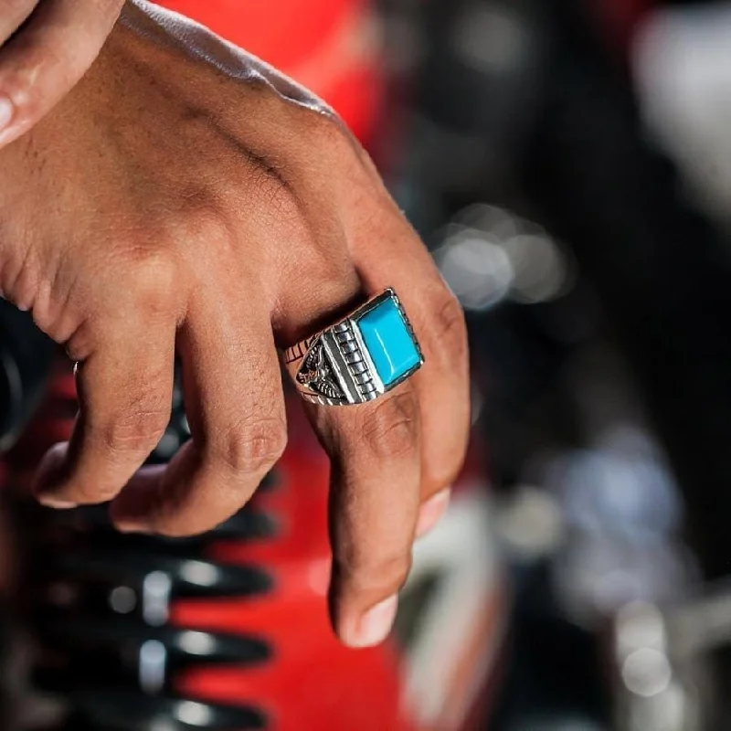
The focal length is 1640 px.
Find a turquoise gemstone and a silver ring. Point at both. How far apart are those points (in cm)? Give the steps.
Turquoise gemstone: at (388, 342), depth: about 31.5 cm
Silver ring: at (356, 354), depth: about 31.3 cm
Offset across the image: about 0.7 cm
Depth offset = 31.5 - 31.3 = 0.2 cm
Straight-line distance = sqrt(offset across the image^2 + depth offset^2) = sqrt(0.7^2 + 0.2^2) = 0.7 cm
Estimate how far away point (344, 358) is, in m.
0.313
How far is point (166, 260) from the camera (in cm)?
30.3
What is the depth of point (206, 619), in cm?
39.2
